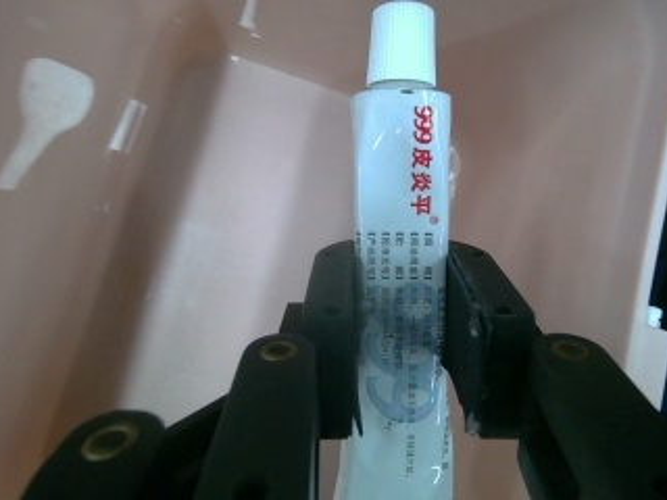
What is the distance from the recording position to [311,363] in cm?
6.9

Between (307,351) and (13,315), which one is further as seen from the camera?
(13,315)

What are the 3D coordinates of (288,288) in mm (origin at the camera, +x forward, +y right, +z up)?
(211, -20, -18)

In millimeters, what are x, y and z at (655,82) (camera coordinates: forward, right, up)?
(109, 81, 42)

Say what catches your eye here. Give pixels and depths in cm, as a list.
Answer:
- tube (401, 209): 9.5 cm

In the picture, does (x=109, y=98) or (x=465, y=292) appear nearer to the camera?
(x=465, y=292)

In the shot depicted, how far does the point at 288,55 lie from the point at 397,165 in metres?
0.134

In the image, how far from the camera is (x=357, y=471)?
3.90 inches

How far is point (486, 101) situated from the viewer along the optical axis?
18.3 centimetres

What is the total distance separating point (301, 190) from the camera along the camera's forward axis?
215mm

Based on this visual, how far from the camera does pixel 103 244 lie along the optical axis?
0.195 metres

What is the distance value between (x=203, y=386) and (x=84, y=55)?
136 mm

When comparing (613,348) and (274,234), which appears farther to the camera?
(274,234)

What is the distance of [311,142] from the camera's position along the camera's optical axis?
0.711ft

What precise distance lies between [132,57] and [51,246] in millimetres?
78

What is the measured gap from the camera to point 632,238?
102mm

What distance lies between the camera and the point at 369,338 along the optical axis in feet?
0.319

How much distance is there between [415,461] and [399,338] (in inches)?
1.08
